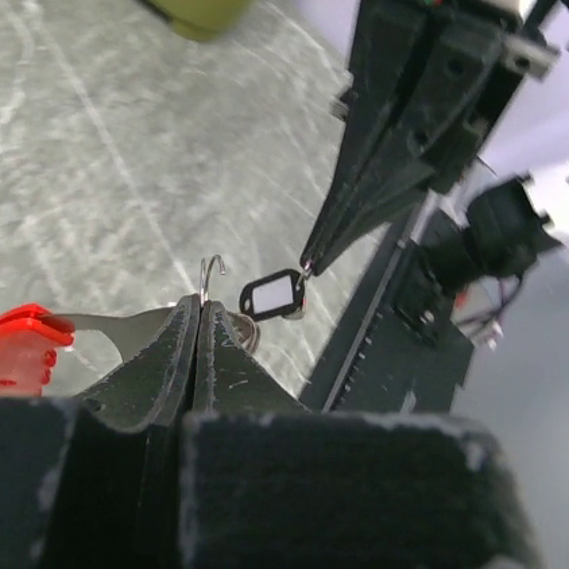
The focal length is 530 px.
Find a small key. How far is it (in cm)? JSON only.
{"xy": [275, 295], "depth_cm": 26.5}
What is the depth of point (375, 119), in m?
0.225
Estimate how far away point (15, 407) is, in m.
0.035
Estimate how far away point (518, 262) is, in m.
0.514
